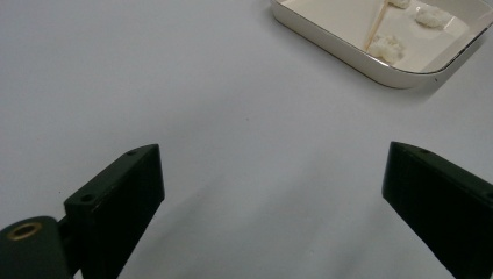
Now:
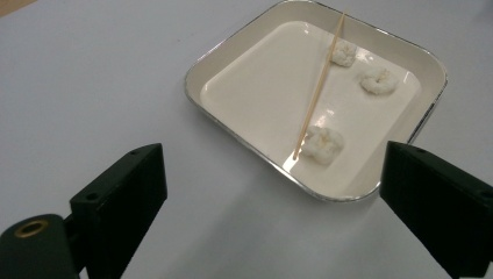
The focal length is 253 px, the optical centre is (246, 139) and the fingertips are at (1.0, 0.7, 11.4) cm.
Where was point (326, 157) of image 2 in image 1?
[393, 52]
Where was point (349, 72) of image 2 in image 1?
[405, 12]
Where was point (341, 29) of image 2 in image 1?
out of view
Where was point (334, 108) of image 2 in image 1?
[393, 32]
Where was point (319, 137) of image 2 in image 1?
[385, 40]
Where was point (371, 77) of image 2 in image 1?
[427, 11]
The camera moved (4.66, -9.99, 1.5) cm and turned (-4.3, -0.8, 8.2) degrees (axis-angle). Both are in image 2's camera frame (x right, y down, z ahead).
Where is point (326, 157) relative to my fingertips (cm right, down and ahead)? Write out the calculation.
Match in image 1: (393, 52)
Lens distortion: small
With the camera's turn undone = (393, 52) rotated by (4.3, 0.8, -8.2) degrees = (387, 8)
Disparity in y = 8 − 157 = -149 px
Pixels from centre = 8 − 139 = -131 px
Depth = (focal length × move down − pixels from centre × move ahead) / disparity = (253 × (-9.99) − (-131) × 1.5) / (-149) = (-2527.47 − (-196.5)) / (-149) = -2330.97 / (-149) = 15.6 cm
Right of the camera = (x − centre x) × depth / focal length = (326 − 246) × 15.6 / 253 = 4.9 cm
Down from the camera = (y − centre y) × depth / focal length = (157 − 139) × 15.6 / 253 = 1.1 cm
From the fingertips = (right, down, depth) − fingertips = (4.9, 1.1, 15.6) − (1.0, 0.7, 11.4) = (3.9, 0.4, 4.2) cm
Between the fingers? no
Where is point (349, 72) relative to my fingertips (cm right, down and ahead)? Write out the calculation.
Match in image 1: (405, 12)
Lens distortion: small
With the camera's turn undone = (405, 12) rotated by (4.3, 0.8, -8.2) degrees = (395, -37)
Disparity in y = -37 − 72 = -109 px
Pixels from centre = -37 − 139 = -176 px
Depth = (focal length × move down − pixels from centre × move ahead) / disparity = (253 × (-9.99) − (-176) × 1.5) / (-109) = (-2527.47 − (-264)) / (-109) = -2263.47 / (-109) = 20.8 cm
Right of the camera = (x − centre x) × depth / focal length = (349 − 246) × 20.8 / 253 = 8.5 cm
Down from the camera = (y − centre y) × depth / focal length = (72 − 139) × 20.8 / 253 = -5.5 cm
From the fingertips = (right, down, depth) − fingertips = (8.5, -5.5, 20.8) − (1.0, 0.7, 11.4) = (7.5, -6.2, 9.4) cm
Between the fingers? no
